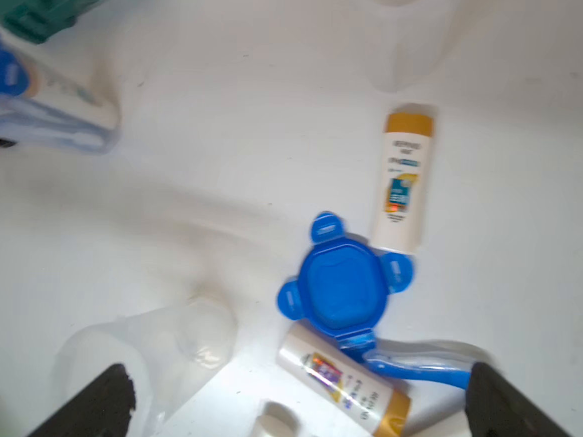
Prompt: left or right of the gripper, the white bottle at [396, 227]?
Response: Right

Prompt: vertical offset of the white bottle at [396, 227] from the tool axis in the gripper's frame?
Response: 8.0 centimetres down

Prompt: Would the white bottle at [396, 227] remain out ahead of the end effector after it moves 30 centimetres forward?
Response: No

